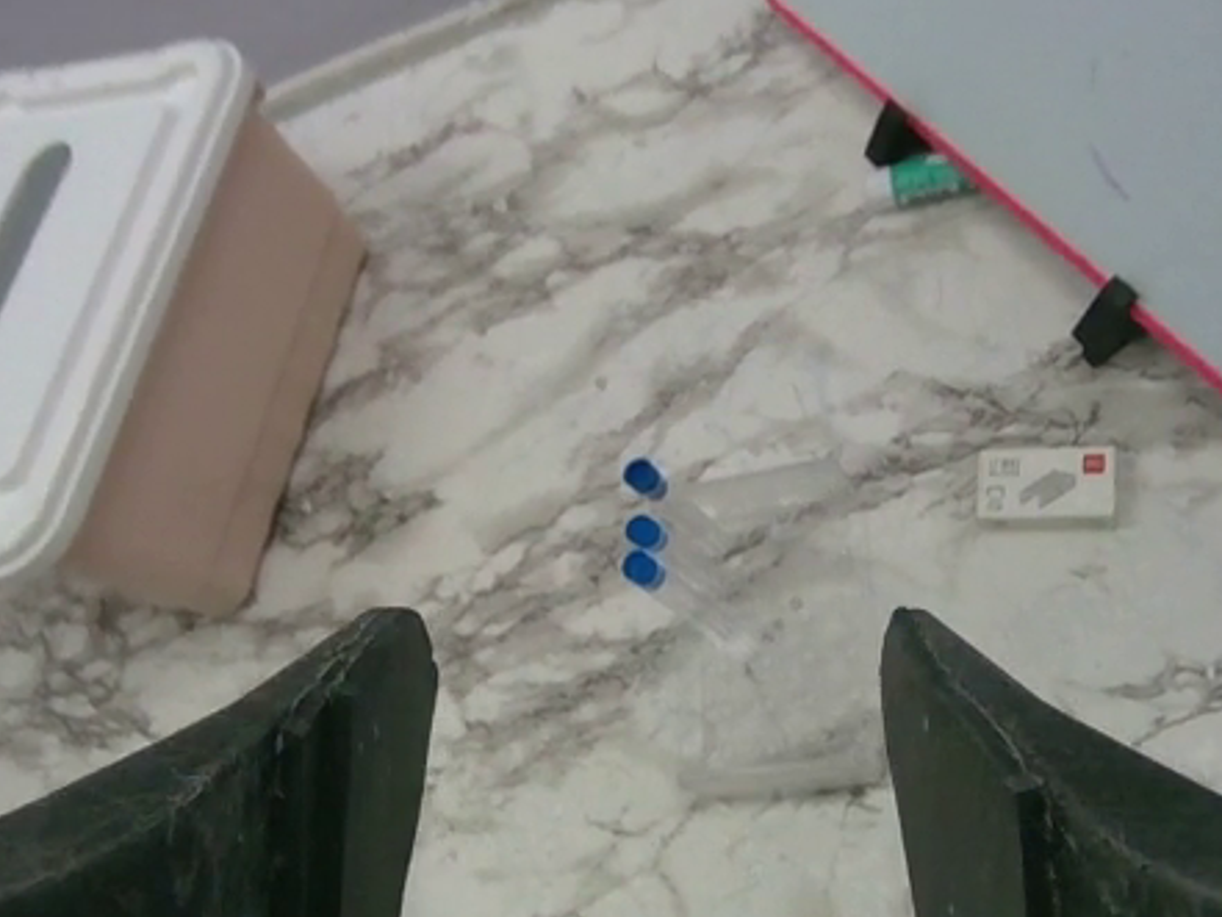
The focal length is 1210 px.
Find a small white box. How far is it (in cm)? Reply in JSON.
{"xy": [1043, 483], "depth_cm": 49.1}
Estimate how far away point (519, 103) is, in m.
0.731
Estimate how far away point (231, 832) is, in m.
0.086
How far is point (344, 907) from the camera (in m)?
0.111
